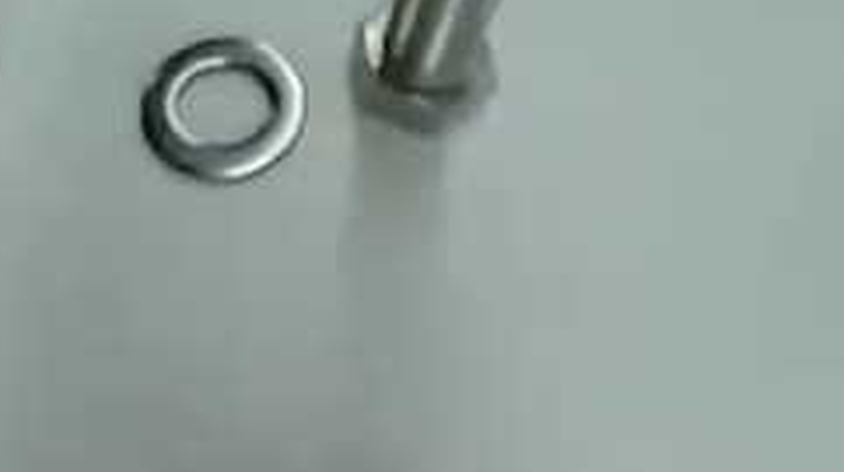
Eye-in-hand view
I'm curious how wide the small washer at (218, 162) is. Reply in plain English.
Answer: The physical width of the small washer at (218, 162) comes out to 3.6 cm.
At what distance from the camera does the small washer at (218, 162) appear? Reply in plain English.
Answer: Looking through the camera, the small washer at (218, 162) is about 15.3 cm away.
